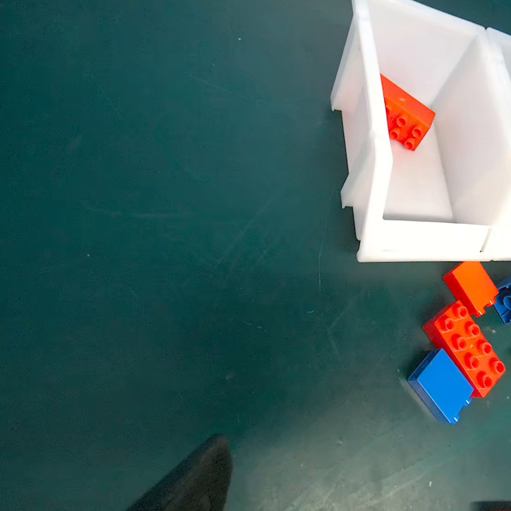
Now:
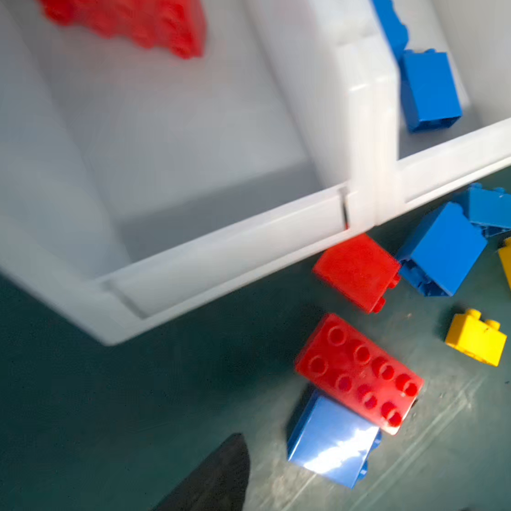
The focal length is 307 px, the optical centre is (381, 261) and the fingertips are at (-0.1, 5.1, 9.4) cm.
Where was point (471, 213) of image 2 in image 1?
out of view
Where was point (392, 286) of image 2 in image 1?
[489, 305]
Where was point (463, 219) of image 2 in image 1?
out of view
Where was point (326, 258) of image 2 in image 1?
[460, 267]
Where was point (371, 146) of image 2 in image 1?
out of view
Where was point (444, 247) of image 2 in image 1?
out of view
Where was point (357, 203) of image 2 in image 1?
[494, 238]
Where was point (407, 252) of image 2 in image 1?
[506, 283]
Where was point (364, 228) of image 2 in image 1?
[488, 257]
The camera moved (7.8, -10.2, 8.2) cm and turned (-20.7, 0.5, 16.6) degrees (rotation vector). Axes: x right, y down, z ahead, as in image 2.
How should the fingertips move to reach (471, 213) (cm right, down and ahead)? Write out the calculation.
In image 1: out of view, so can't triangulate
Estimated depth ≈ 17.3 cm
Right of the camera ≈ 5.1 cm
Down from the camera ≈ -2.5 cm
Offset = (right, down, depth) − fingertips = (5.1, -2.5, 17.3) − (-0.1, 5.1, 9.4) = (5.2, -7.6, 7.9) cm
Between the fingers? no
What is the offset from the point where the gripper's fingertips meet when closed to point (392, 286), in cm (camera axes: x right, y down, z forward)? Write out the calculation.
In image 1: (489, 305)
Lens distortion: small
Corrected for the turn = (489, 305) rotated by (20.7, -0.5, -16.6) degrees = (481, 160)
Shift in y = 160 − 286 = -126 px
Pixels from centre = 160 − 261 = -101 px
Depth = (focal length × move down − pixels from centre × move ahead) / shift = (307 × (-10.2) − (-101) × 8.2) / (-126) = (-3131.4 − (-828.2)) / (-126) = -2303.2 / (-126) = 18.3 cm
Right of the camera = (x − centre x) × depth / focal length = (392 − 381) × 18.3 / 307 = 0.7 cm
Down from the camera = (y − centre y) × depth / focal length = (286 − 261) × 18.3 / 307 = 1.5 cm
Offset = (right, down, depth) − fingertips = (0.7, 1.5, 18.3) − (-0.1, 5.1, 9.4) = (0.8, -3.6, 8.9) cm
Between the fingers? no
